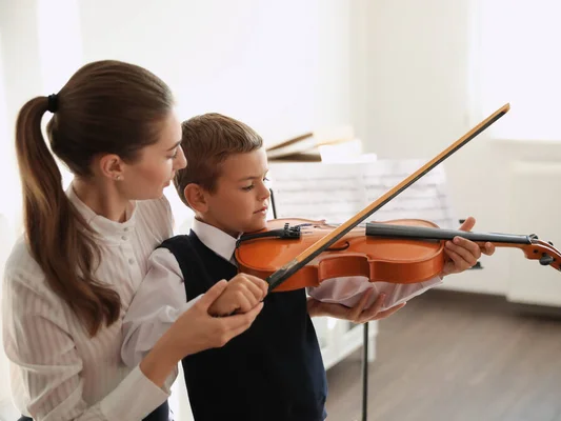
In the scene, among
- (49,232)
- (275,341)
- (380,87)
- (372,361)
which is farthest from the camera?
(380,87)

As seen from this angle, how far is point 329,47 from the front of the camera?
10.9ft

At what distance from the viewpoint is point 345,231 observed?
4.20 ft

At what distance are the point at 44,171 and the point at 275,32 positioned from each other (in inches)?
71.4

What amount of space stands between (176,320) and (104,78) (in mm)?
389

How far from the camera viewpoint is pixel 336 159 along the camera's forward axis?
2.27m

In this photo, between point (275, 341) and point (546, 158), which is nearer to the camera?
point (275, 341)

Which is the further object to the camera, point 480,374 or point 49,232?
point 480,374

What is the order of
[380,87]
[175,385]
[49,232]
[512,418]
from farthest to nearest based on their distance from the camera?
1. [380,87]
2. [512,418]
3. [175,385]
4. [49,232]

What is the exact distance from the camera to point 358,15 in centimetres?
364

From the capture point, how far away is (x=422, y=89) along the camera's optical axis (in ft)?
12.1

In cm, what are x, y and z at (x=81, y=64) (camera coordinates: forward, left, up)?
(187, 51, 37)

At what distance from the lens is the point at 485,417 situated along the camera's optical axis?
8.57ft

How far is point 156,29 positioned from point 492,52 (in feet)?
6.33

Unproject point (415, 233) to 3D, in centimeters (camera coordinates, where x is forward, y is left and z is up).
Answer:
(151, -28, -5)

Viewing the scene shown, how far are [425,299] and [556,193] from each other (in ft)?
2.84

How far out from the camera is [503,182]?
11.8 ft

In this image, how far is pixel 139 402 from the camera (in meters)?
1.11

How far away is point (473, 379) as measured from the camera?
2.90m

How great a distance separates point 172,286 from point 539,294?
2677mm

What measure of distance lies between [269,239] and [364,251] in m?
0.19

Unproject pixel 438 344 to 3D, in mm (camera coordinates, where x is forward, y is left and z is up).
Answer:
(3243, -706, -600)
